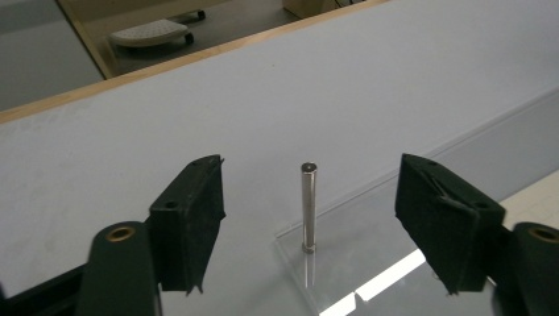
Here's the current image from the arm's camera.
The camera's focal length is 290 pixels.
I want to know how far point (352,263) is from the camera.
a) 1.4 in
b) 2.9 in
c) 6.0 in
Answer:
c
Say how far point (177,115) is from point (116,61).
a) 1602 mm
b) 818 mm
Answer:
a
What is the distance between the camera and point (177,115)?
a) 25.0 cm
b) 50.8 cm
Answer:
a
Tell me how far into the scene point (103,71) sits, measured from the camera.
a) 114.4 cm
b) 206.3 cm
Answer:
a
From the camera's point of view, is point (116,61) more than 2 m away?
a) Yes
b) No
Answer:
b
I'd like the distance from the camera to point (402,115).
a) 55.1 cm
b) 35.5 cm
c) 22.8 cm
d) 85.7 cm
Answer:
c
